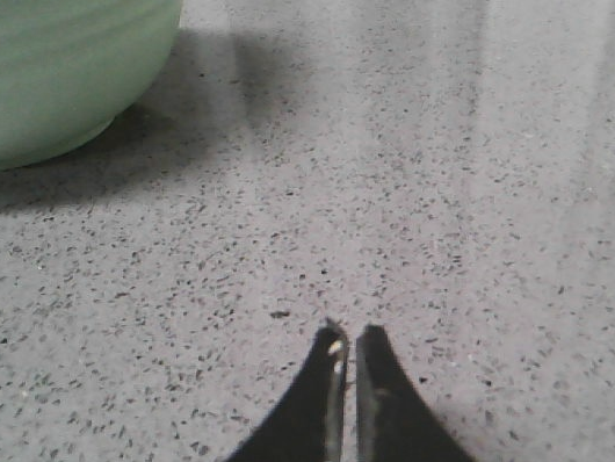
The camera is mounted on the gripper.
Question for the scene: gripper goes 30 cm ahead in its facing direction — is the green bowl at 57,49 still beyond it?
No.
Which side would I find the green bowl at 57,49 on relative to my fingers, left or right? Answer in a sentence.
With respect to the fingers, the green bowl at 57,49 is located on the left.
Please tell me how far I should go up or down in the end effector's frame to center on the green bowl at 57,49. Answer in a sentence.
The up/down offset of the green bowl at 57,49 from the tool axis, in the gripper's frame, is 5.3 cm up.
